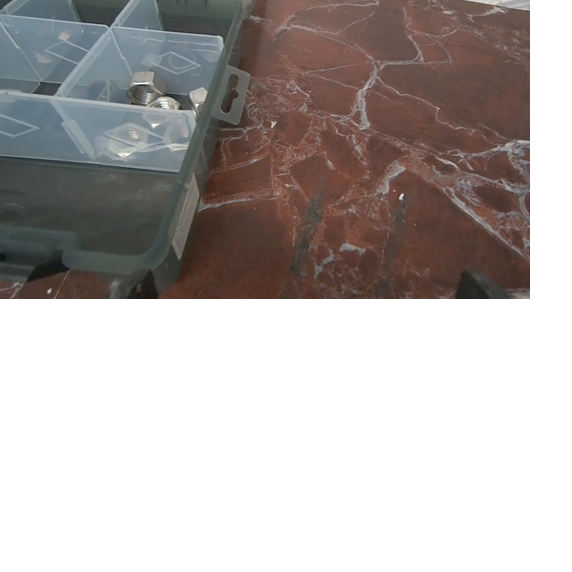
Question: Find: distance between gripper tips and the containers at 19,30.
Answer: 9.3 inches

